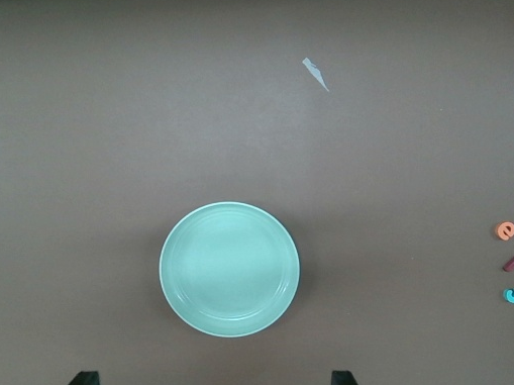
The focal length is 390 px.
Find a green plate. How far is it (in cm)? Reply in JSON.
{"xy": [228, 258], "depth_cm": 57.0}
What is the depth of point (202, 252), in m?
0.569
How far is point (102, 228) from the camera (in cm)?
57.1
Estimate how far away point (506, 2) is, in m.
0.519
